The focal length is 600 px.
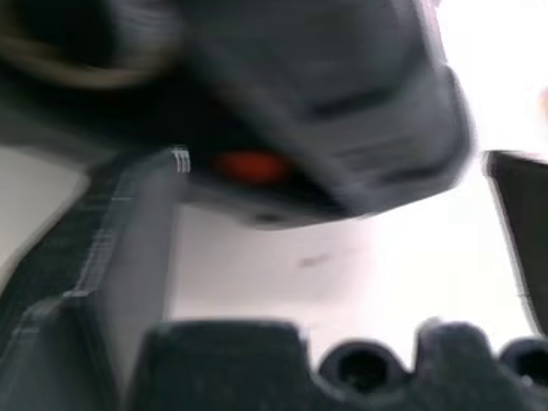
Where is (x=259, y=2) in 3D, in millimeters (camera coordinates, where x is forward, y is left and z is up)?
(99, 2, 34)

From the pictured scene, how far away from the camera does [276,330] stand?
0.056 meters

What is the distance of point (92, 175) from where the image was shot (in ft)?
0.305

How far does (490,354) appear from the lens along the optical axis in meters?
0.053

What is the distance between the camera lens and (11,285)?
0.212 ft

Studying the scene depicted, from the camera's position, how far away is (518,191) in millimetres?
97

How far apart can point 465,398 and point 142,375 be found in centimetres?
2.7

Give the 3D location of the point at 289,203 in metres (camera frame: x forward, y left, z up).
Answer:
(0.165, -0.005, 0.001)

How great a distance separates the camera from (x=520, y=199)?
0.096 meters

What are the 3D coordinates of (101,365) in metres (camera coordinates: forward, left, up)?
(0.068, 0.019, -0.017)

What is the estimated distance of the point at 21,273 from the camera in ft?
0.216

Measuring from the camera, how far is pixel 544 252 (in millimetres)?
89

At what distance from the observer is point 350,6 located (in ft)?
0.343

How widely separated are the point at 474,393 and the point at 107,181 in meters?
0.056

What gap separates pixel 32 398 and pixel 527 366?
0.048 metres
